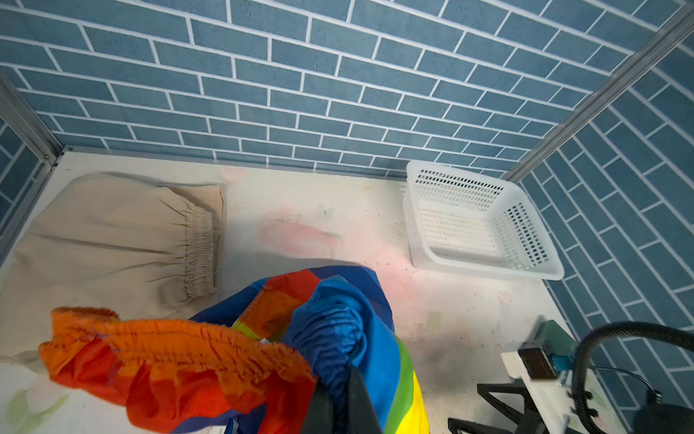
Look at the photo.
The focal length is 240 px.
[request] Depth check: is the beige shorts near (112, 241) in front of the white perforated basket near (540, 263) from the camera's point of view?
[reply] yep
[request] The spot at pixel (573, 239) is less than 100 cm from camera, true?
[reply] yep
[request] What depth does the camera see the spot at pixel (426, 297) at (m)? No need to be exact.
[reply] 0.54 m
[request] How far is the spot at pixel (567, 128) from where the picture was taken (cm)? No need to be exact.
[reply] 64 cm
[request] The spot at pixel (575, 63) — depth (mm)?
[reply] 535 mm
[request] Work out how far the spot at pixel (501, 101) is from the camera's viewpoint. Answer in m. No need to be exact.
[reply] 0.58 m
